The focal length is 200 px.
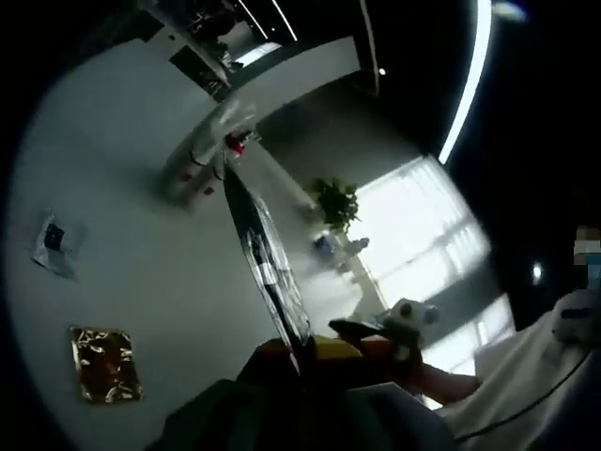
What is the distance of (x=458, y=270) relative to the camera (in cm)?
199.3

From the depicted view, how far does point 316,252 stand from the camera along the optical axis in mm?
1000

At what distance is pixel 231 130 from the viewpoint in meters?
0.238

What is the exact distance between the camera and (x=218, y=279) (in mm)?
273

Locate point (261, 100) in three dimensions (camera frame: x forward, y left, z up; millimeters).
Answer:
(2032, 633, 1887)

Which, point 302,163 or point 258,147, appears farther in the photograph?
point 302,163

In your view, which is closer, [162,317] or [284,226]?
[162,317]

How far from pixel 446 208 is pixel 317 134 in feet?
6.946

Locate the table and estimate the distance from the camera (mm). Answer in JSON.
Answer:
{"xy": [160, 282], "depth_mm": 174}

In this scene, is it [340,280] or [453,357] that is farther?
[453,357]

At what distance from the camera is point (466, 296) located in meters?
1.909

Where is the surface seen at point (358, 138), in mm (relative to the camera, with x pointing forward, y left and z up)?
(2535, -699, 1542)

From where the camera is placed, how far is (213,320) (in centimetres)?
22.2

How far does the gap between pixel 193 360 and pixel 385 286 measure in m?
2.352

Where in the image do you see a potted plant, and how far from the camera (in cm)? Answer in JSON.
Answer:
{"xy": [338, 202], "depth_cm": 117.9}

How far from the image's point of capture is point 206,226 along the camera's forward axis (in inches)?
12.00

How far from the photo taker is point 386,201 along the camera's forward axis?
2.362m

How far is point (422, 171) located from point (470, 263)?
1.390 metres

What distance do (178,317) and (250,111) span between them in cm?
28.2
